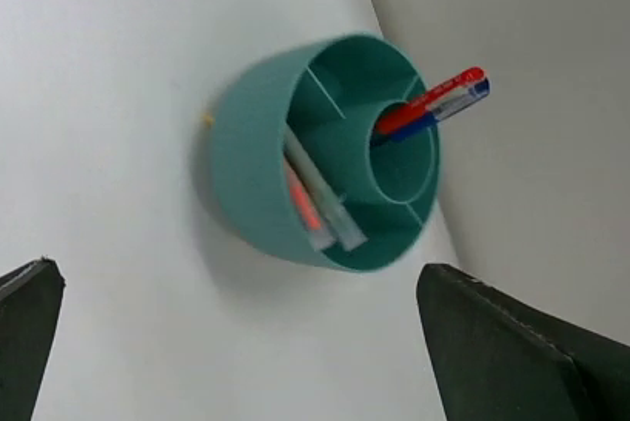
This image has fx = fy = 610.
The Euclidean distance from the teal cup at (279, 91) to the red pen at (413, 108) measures 3.1 inches.
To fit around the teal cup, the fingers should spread 5.7 inches.
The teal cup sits 13.5 inches from the camera.
